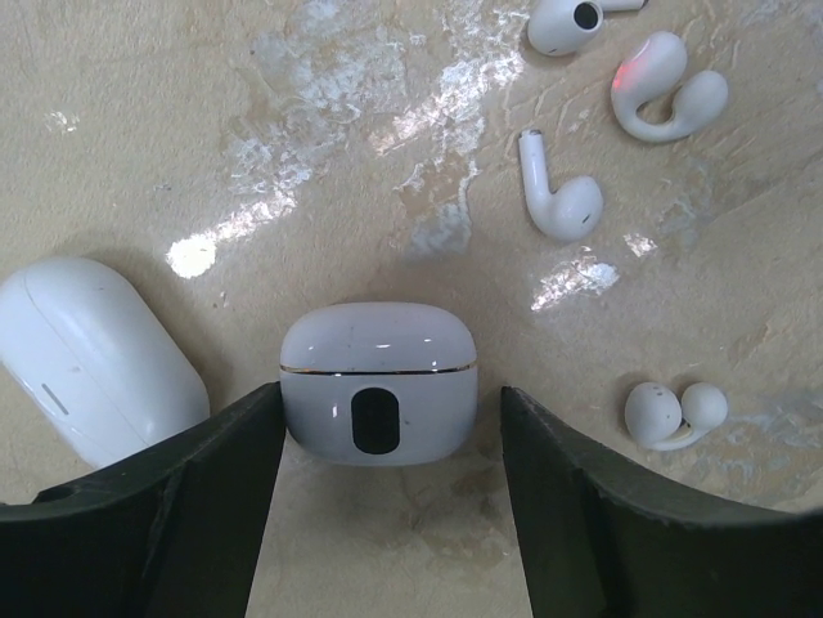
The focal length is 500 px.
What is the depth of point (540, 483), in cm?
9.8
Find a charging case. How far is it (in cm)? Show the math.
Pixel: (378, 376)
Opposite edges: (282, 384), (477, 384)
Span in the image = 477 − 282 = 195 px
True span ≈ 5.0 cm
Depth = focal length × true span / span in the image = 500 × 5.0 / 195 = 12.8 cm
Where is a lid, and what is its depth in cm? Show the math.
Pixel: (358, 337)
Opposite edges: (286, 337), (471, 337)
Span in the image = 471 − 286 = 185 px
True span ≈ 4.8 cm
Depth = focal length × true span / span in the image = 500 × 4.8 / 185 = 13.0 cm
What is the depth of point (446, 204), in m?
0.140
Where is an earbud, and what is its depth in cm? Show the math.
Pixel: (567, 215)
Opposite edges: (521, 164), (593, 228)
Span in the image = √((593 − 521)² + (228 − 164)²) = 96 px
True span ≈ 2.6 cm
Depth = focal length × true span / span in the image = 500 × 2.6 / 96 = 13.5 cm
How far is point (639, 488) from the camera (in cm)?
7.5
